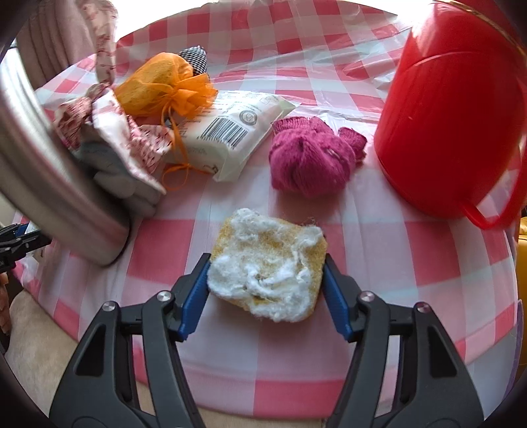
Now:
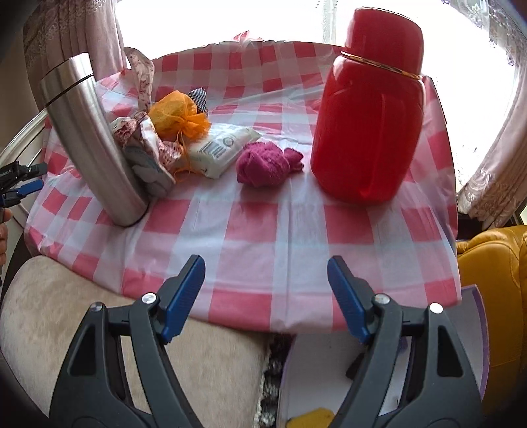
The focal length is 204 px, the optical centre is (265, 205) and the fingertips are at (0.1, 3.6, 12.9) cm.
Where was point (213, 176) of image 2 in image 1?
[227, 179]
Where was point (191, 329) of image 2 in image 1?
out of view
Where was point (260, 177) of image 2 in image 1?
[320, 182]
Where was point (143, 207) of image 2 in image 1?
[123, 234]
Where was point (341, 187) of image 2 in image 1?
[433, 192]
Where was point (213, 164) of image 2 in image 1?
[228, 157]
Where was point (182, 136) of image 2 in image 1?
[172, 114]
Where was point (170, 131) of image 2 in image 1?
[152, 108]
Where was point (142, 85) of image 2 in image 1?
[99, 42]
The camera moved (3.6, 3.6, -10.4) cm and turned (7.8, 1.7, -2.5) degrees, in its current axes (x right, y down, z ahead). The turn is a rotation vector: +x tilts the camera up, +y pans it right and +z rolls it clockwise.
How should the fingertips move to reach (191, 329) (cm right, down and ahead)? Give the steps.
Match in image 1: out of view, so can't triangulate
Estimated depth: about 14.3 cm
Right of the camera: about -6.5 cm
Down from the camera: about 10.7 cm
From the fingertips = (right, down, depth) - fingertips = (-6.5, 10.7, 14.3) - (0.1, 3.6, 12.9) = (-6.6, 7.1, 1.4) cm
Between the fingers? no
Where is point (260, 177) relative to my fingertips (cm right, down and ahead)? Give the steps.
Match in image 1: (320, 182)
Lens distortion: small
Without the rotation = (320, 182) rotated by (-7.8, -1.7, 2.5) degrees = (314, 212)
Disparity in x = 314 - 260 = 54 px
Pixels from centre = 314 - 265 = 49 px
Depth = (focal length * move right - pixels from centre * move ahead) / disparity = (204 * 3.6 - 49 * (-10.4)) / 54 = (734.4 - (-509.6)) / 54 = 1244 / 54 = 23.0 cm
Right of the camera = (x - centre x) * depth / focal length = (260 - 265) * 23.0 / 204 = -0.6 cm
Down from the camera = (y - centre y) * depth / focal length = (177 - 205) * 23.0 / 204 = -3.2 cm
From the fingertips = (right, down, depth) - fingertips = (-0.6, -3.2, 23.0) - (0.1, 3.6, 12.9) = (-0.7, -6.8, 10.1) cm
Between the fingers? no
